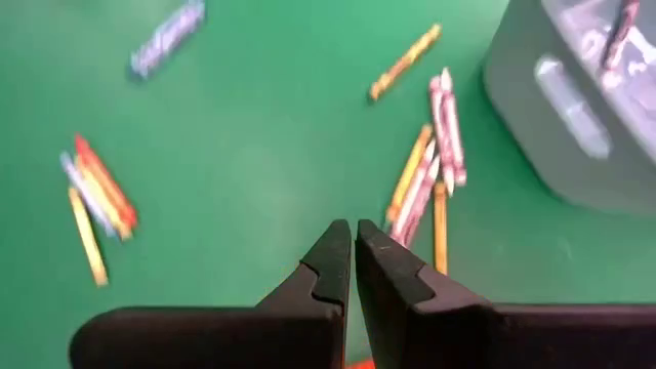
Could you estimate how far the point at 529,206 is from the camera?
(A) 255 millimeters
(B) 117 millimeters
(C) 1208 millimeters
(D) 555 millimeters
(A) 255 millimeters

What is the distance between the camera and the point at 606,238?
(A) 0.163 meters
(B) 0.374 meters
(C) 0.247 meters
(C) 0.247 meters

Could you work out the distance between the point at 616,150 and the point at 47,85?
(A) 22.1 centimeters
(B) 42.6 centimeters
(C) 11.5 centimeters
(B) 42.6 centimeters

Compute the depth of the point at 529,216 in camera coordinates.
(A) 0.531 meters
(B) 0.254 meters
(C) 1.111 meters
(B) 0.254 meters

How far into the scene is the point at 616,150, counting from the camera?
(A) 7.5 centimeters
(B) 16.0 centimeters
(B) 16.0 centimeters

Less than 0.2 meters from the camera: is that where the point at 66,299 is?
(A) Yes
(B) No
(B) No

